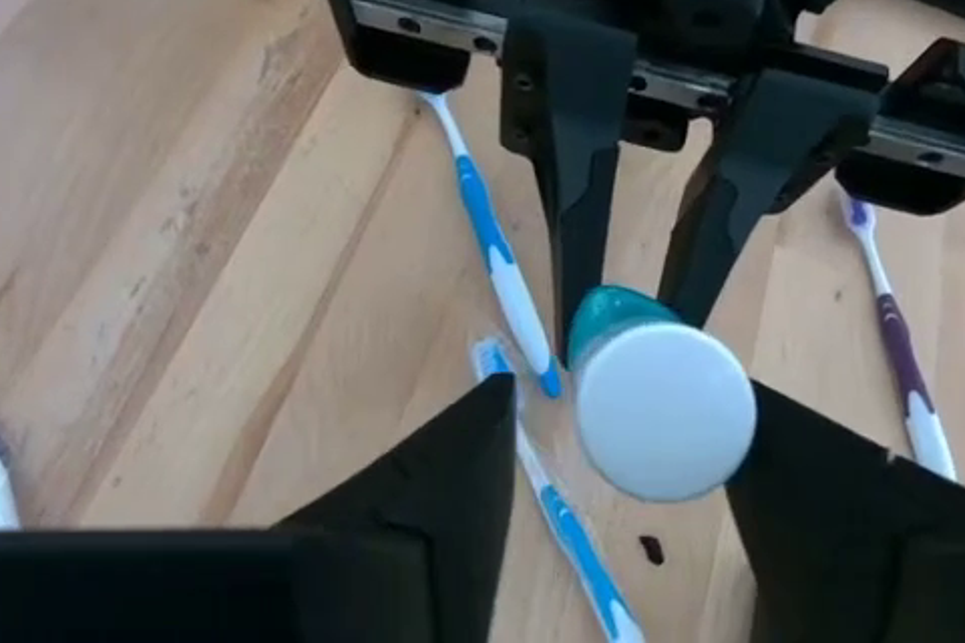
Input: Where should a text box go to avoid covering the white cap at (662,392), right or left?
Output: left
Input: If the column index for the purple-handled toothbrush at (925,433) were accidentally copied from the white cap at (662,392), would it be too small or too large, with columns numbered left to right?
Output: too small
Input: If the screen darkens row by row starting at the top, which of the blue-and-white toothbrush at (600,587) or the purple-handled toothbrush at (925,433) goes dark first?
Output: the purple-handled toothbrush
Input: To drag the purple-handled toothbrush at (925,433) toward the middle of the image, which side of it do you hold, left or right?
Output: left
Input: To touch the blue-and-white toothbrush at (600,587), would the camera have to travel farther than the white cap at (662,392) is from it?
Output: yes
